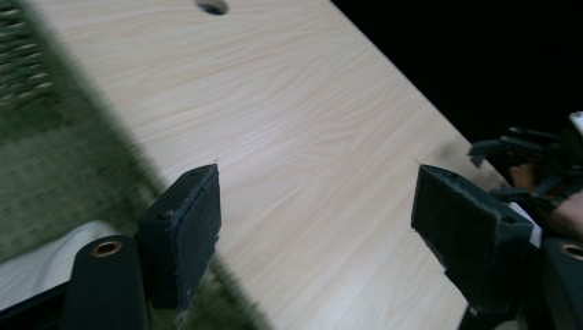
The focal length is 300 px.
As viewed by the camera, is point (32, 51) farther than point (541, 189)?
No

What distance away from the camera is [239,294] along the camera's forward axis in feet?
0.46

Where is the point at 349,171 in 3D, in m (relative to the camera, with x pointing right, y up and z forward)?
(0.073, -0.007, 0.374)

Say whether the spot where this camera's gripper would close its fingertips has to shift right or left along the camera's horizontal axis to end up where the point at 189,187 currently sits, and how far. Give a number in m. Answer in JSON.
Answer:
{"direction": "left", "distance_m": 0.037}

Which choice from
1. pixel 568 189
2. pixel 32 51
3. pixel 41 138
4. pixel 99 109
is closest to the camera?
pixel 99 109

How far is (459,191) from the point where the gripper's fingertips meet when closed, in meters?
0.05

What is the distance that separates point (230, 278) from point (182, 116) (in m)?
0.22

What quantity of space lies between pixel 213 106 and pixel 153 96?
2.50 inches

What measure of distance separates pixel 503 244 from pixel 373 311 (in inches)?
10.39

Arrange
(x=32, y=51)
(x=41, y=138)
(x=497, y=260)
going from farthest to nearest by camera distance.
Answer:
(x=41, y=138) > (x=32, y=51) > (x=497, y=260)

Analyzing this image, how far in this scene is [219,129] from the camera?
0.33 m

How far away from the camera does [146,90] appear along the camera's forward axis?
31.8 centimetres

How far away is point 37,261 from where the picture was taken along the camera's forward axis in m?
0.14

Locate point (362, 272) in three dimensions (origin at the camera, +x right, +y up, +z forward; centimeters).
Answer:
(7.4, -11.2, 31.0)

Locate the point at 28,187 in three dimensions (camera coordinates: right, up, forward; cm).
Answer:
(-20.2, -1.7, 22.7)

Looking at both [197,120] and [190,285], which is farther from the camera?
[197,120]

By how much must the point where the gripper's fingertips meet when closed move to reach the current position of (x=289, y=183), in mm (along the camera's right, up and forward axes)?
(-12, -13, 216)

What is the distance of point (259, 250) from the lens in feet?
0.92

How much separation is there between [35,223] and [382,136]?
1.301 feet

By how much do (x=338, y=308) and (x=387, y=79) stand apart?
387 millimetres

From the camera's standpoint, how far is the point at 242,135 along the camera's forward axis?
337 millimetres

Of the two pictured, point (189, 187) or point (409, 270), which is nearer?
point (189, 187)

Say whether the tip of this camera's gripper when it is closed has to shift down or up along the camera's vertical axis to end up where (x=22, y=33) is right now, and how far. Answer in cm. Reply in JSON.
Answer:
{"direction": "up", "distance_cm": 10.2}

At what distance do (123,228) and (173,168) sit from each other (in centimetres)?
7.2

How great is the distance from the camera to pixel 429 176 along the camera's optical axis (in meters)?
0.09

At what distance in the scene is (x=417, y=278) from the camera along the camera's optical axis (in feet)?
1.10

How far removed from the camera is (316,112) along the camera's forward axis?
1.326ft
